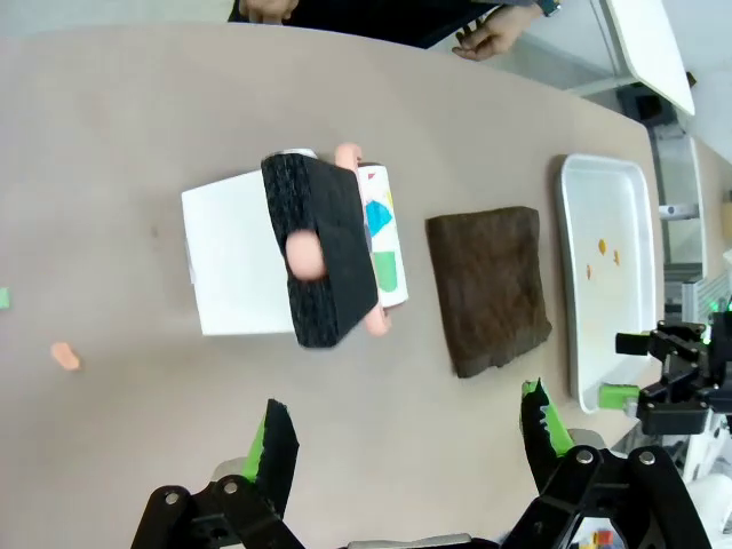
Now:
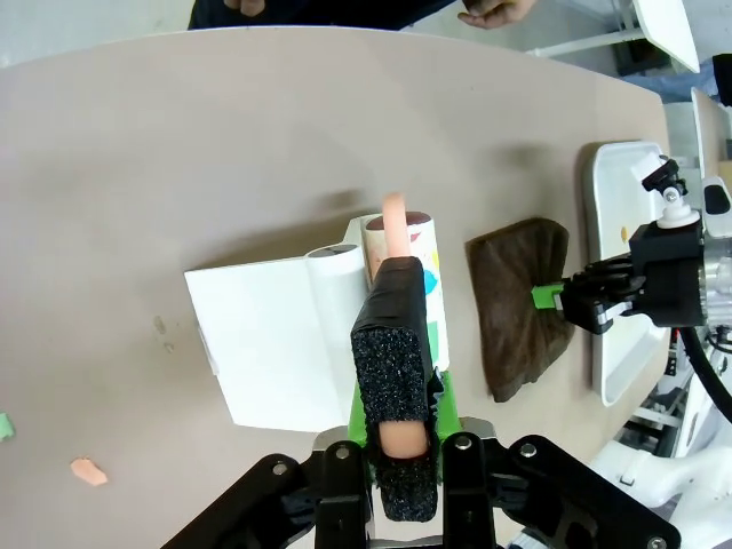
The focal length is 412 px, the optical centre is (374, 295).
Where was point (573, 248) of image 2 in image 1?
[545, 247]
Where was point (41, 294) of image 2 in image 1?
[65, 192]
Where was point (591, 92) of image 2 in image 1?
[567, 111]
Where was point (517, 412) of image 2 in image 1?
[486, 397]
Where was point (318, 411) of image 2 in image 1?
[272, 308]
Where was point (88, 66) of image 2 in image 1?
[133, 35]
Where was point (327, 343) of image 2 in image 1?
hidden
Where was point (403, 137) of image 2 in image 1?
[376, 121]
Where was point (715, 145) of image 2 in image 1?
[717, 195]
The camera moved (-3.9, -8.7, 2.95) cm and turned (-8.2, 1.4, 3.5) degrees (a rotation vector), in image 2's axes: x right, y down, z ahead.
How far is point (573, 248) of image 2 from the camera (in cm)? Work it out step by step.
Same point in image 1: (545, 247)
Lens distortion: too large to triangulate
Estimated depth ≈ 45.3 cm
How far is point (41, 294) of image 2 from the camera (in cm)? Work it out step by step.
Same point in image 1: (65, 192)
Lens distortion: too large to triangulate
Estimated depth ≈ 17.4 cm
